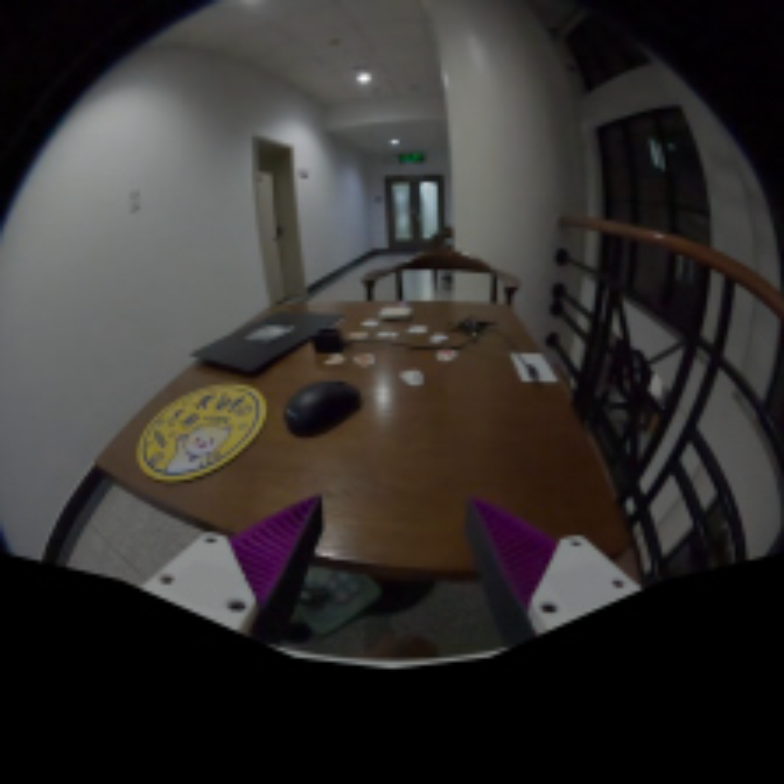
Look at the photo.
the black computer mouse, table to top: 3.2 cm.
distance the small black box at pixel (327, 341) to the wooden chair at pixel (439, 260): 102.8 cm.
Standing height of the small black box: 3.1 cm.
